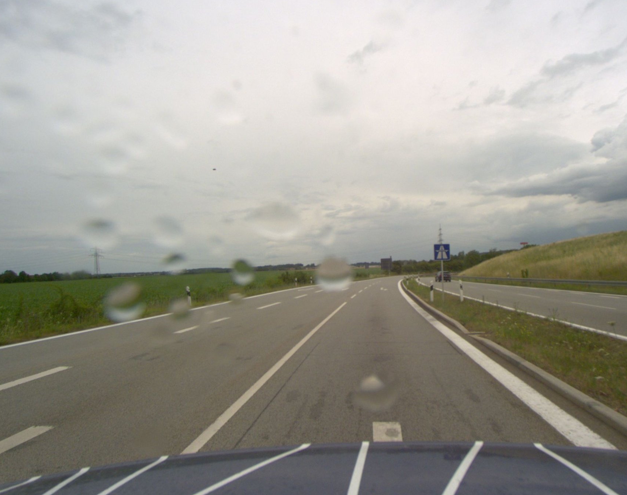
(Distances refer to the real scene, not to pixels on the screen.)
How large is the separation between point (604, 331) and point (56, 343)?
14.4m

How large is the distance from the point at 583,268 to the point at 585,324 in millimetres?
25686

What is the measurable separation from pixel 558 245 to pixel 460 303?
4780cm

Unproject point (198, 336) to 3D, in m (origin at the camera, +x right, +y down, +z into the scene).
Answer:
(-2.93, 2.39, 9.41)

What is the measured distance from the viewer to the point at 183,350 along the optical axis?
777 cm

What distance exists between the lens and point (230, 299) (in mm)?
23053

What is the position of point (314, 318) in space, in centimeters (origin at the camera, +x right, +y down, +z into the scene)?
(15, 253, 1192)

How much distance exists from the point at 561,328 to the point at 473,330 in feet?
6.64

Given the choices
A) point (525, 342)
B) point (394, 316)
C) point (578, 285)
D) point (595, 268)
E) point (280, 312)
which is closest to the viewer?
point (525, 342)

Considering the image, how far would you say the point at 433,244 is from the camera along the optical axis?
53.0 ft

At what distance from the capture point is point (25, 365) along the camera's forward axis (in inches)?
291

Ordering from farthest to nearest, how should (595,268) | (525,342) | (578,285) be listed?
(595,268)
(578,285)
(525,342)

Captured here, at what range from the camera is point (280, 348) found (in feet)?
24.4

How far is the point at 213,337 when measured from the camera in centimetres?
919

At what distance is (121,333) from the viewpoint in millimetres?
10967

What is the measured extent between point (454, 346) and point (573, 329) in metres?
3.77

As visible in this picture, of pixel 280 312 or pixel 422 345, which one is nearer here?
pixel 422 345

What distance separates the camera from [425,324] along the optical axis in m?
9.71

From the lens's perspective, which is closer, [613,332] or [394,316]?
[613,332]

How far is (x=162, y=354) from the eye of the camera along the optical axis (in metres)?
7.48

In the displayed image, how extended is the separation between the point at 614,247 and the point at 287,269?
3881 cm

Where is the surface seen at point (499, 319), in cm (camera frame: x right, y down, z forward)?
(592, 225, 966)
